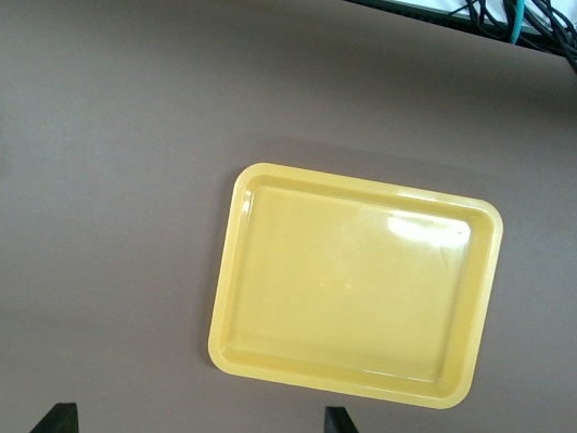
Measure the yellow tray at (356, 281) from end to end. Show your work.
Actual size ≈ 33.2 cm
Edges: (222, 264), (486, 309)
Size in pixels = √((486 - 222)² + (309 - 264)²) = 268 px
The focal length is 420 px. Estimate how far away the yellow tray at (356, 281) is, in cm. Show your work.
Depth = focal length · actual size / size in pixels = 420 · 33.2 / 268 = 52.0 cm
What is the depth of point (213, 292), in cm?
54.4
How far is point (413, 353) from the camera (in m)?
0.55
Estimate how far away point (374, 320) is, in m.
0.54
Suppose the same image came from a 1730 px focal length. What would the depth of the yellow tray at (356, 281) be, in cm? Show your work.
Depth = focal length · actual size / size in pixels = 1730 · 33.2 / 268 = 214.3 cm
